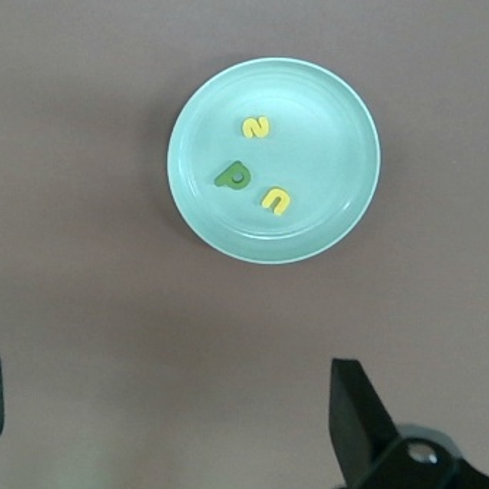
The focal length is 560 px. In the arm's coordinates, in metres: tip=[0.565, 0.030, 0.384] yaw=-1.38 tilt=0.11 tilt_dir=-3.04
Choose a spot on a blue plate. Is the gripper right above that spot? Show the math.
Blue plate: at (273, 159)
Where the gripper would land: (196, 144)
Gap right in the picture ≈ 0.073 m
Gap up in the picture ≈ -0.015 m
Picture right, in the arm's axes = (cos(yaw), sin(yaw)) = (cos(-1.38), sin(-1.38)) = (0.190, -0.982)
Picture up, in the arm's axes = (-sin(yaw), cos(yaw)) = (0.982, 0.190)
Move = gap right * picture right + gap up * picture up = 0.073 * (0.190, -0.982) + (-0.015) * (0.982, 0.190) = (-0.001, -0.075) m
Target = tip + move = (0.565, 0.030) + (-0.001, -0.075) = (0.564, -0.045) m
Length of the move = sqrt((-0.001)^2 + (-0.075)^2) = 0.075 m
Lined up (within 0.02 m)? 0.075 >= 0.02, so no
